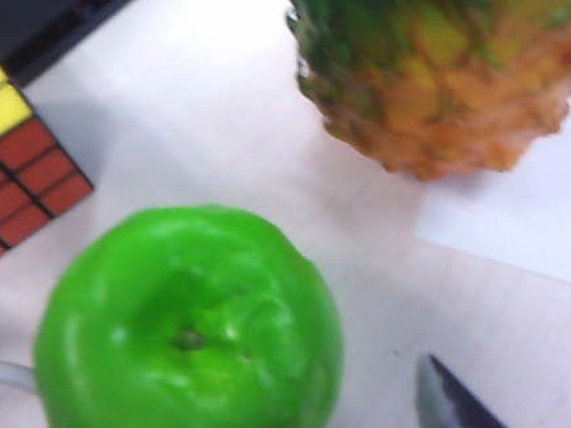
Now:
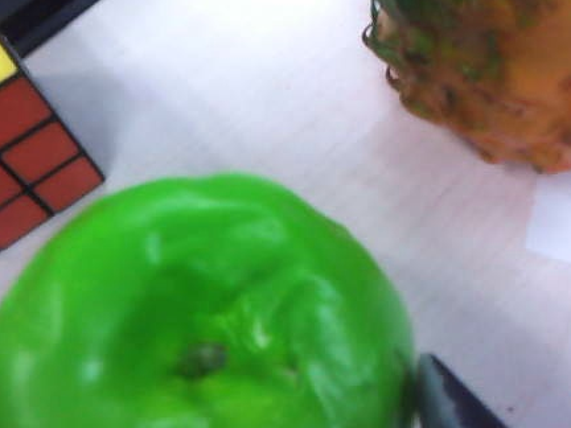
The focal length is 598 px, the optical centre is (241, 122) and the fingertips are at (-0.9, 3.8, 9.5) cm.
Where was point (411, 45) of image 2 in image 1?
[323, 91]
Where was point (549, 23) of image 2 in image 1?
[404, 86]
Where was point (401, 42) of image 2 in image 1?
[316, 89]
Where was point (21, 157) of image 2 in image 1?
[31, 176]
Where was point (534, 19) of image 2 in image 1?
[395, 83]
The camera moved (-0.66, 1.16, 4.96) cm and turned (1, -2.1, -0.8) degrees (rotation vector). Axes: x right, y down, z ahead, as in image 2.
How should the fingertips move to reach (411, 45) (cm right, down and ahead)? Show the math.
Match in image 1: (323, 91)
Lens distortion: small
With the camera's turn undone = (323, 91) rotated by (-1, 2.1, 0.8) degrees = (346, 103)
Parallax in x = 346 − 411 = -65 px
Pixels from centre = 346 − 241 = 105 px
Depth = (focal length × move right − pixels from centre × move ahead) / parallax = (598 × (-0.66) − 105 × 4.96) / (-65) = (-394.68 − 520.8) / (-65) = -915.48 / (-65) = 14.1 cm
Right of the camera = (x − centre x) × depth / focal length = (411 − 241) × 14.1 / 598 = 4.0 cm
Down from the camera = (y − centre y) × depth / focal length = (45 − 122) × 14.1 / 598 = -1.8 cm
From the fingertips = (right, down, depth) − fingertips = (4.0, -1.8, 14.1) − (-0.9, 3.8, 9.5) = (4.9, -5.6, 4.6) cm
Between the fingers? no
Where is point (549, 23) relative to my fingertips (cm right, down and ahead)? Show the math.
Match in image 1: (404, 86)
Lens distortion: small
With the camera's turn undone = (404, 86) rotated by (-1, 2.1, 0.8) degrees = (428, 99)
Parallax in x = 428 − 549 = -121 px
Pixels from centre = 428 − 241 = 187 px
Depth = (focal length × move right − pixels from centre × move ahead) / parallax = (598 × (-0.66) − 187 × 4.96) / (-121) = (-394.68 − 927.52) / (-121) = -1322.2 / (-121) = 10.9 cm
Right of the camera = (x − centre x) × depth / focal length = (549 − 241) × 10.9 / 598 = 5.6 cm
Down from the camera = (y − centre y) × depth / focal length = (23 − 122) × 10.9 / 598 = -1.8 cm
From the fingertips = (right, down, depth) − fingertips = (5.6, -1.8, 10.9) − (-0.9, 3.8, 9.5) = (6.5, -5.6, 1.4) cm
Between the fingers? no
